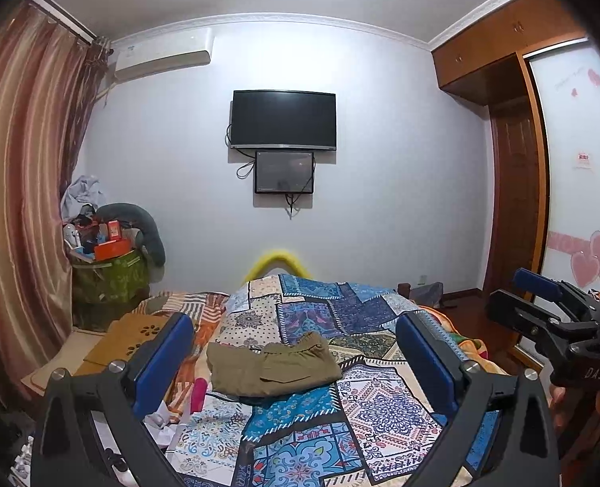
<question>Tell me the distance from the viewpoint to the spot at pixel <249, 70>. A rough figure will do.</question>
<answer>The depth is 1.5 m.</answer>
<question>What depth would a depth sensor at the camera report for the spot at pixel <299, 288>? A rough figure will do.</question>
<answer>I'd estimate 1.0 m.</answer>
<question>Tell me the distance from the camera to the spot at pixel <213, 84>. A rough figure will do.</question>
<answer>Maybe 1.5 m.</answer>
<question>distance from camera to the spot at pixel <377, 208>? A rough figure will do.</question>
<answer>1.8 m or so.</answer>
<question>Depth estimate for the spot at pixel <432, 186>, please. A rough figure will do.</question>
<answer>Maybe 1.9 m.</answer>
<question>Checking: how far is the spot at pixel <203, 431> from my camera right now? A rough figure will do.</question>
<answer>0.3 m.</answer>
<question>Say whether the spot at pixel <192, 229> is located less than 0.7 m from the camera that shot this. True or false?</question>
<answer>False</answer>
